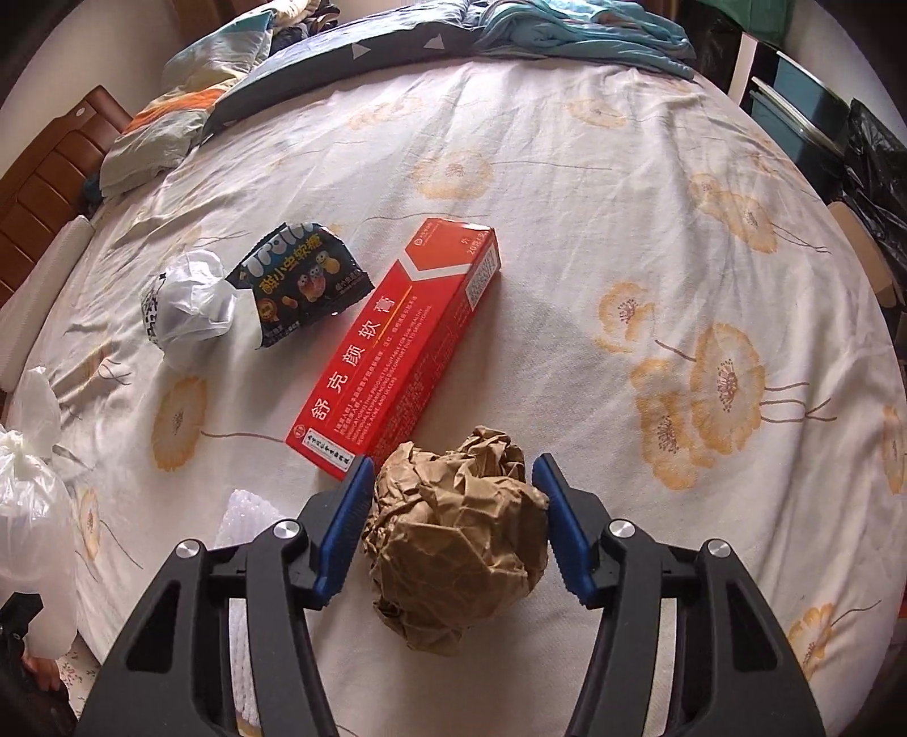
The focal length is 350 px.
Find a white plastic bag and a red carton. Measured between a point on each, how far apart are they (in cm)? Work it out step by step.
White plastic bag: at (187, 305), depth ≈ 17.9 cm
Red carton: at (367, 402), depth ≈ 14.1 cm
Offset across the image ≈ 14.9 cm
Depth offset = 17.9 − 14.1 = 3.8 cm
Distance = √(offset across the image² + depth offset²) = √(14.9² + 3.8²) = 15.4 cm
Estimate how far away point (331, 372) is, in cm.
15.1
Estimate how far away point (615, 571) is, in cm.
6.5
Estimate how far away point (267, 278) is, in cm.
18.5
